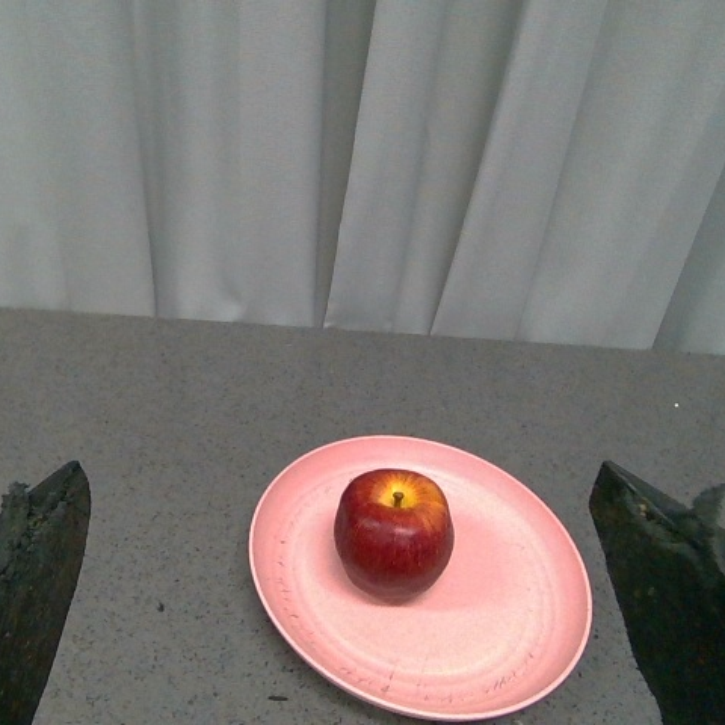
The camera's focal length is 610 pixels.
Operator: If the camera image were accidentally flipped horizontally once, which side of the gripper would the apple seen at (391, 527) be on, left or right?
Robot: left
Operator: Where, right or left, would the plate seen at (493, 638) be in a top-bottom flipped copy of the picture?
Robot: right
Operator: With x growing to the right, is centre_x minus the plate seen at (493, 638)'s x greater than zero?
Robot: no
